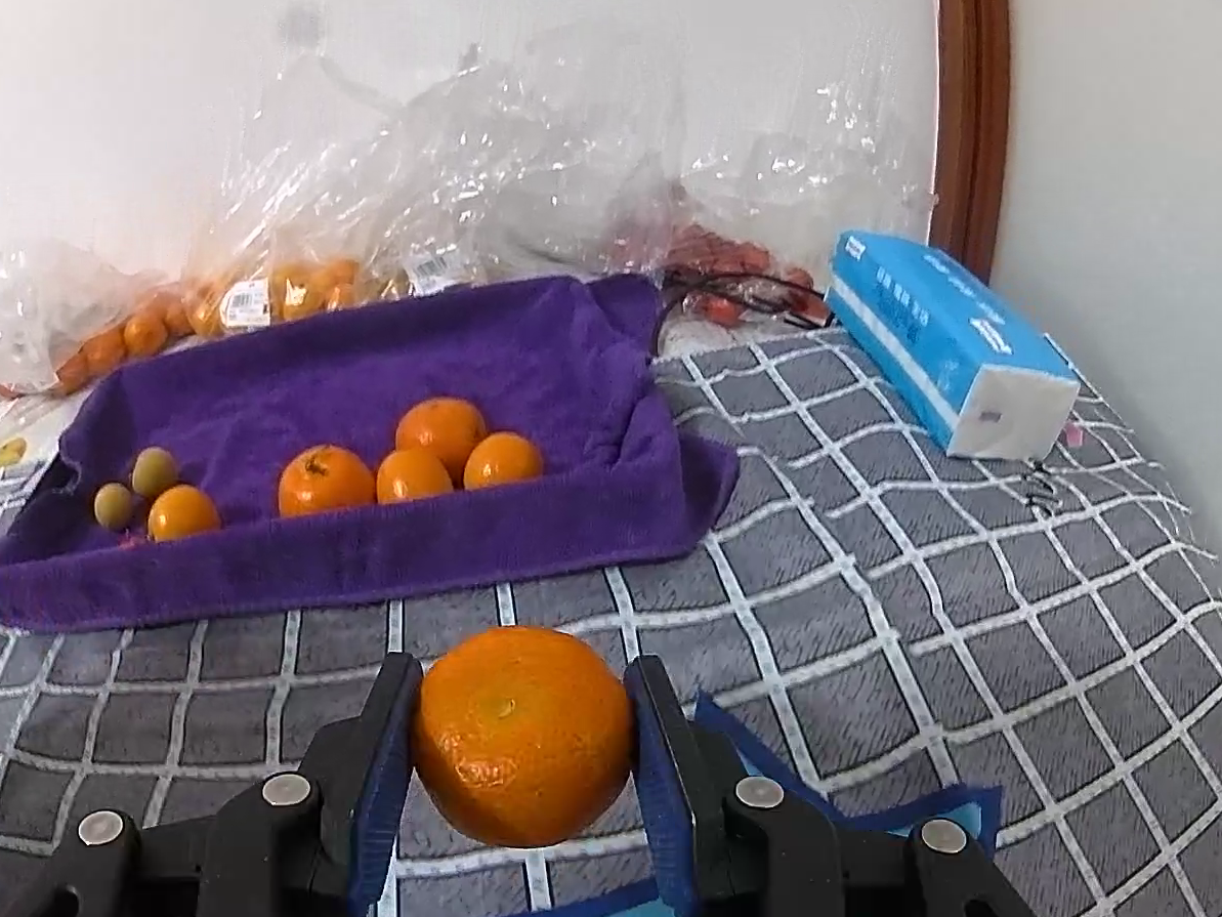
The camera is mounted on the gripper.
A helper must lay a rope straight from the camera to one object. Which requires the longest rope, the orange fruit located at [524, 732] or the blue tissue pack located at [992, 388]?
the blue tissue pack
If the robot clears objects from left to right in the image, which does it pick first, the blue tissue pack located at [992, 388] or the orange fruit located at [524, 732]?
the orange fruit
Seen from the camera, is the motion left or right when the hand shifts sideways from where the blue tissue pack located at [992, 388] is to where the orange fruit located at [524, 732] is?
left
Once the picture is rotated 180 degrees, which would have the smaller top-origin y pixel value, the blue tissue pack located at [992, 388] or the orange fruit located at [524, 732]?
the orange fruit
